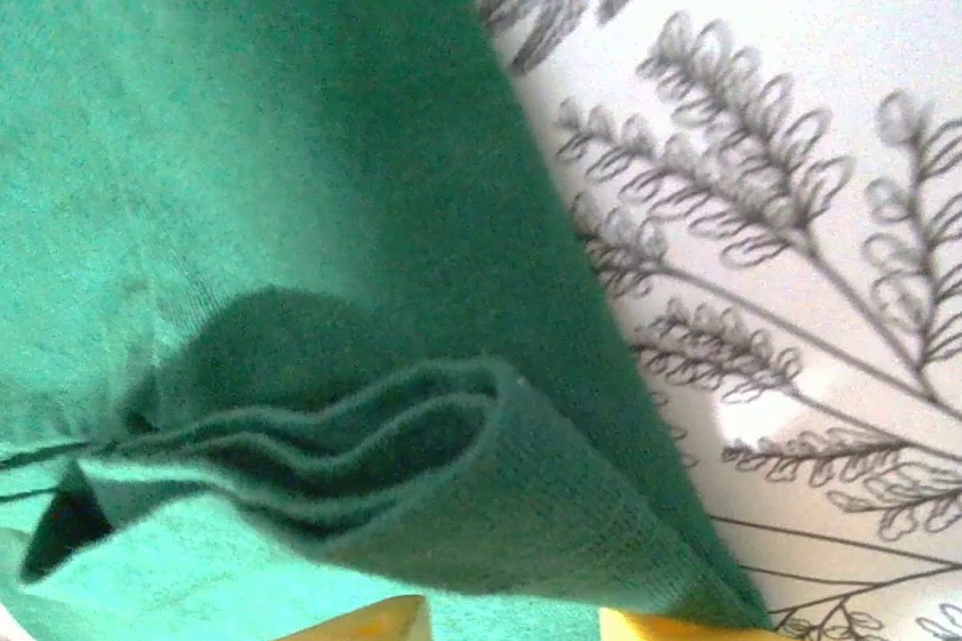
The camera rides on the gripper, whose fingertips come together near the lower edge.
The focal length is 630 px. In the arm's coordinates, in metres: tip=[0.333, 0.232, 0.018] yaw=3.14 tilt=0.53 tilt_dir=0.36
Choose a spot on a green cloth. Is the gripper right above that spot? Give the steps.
Green cloth: at (317, 374)
Where the gripper would land: (531, 607)
Gap right in the image ≈ -0.030 m
Gap up in the image ≈ 0.036 m
Image right, in the arm's axes = (cos(yaw), sin(yaw)) = (cos(3.14), sin(3.14)) = (-1.000, 0.002)
Image up, in the arm's axes = (-sin(yaw), cos(yaw)) = (-0.002, -1.000)
Move = gap right * image right + gap up * image up = -0.030 * (-1.000, 0.002) + 0.036 * (-0.002, -1.000) = (0.030, -0.036) m
New position = tip + move = (0.333, 0.232) + (0.030, -0.036) = (0.363, 0.196) m
Length of the move = sqrt(0.030^2 + (-0.036)^2) = 0.047 m
Lined up (within 0.02 m)? 0.047 >= 0.02, so no
